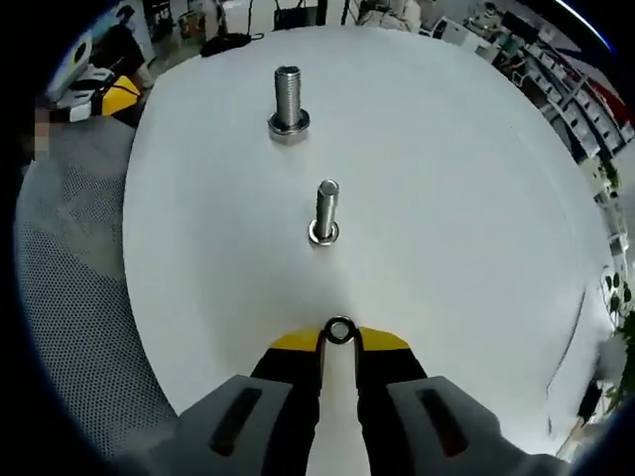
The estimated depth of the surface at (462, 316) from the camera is 13.0 cm.
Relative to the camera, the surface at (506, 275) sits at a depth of 14.4 cm.
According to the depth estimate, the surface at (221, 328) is 11.6 cm from the camera.
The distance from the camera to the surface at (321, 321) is 12.4 cm.
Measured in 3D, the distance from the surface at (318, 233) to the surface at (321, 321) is 5.6 cm.
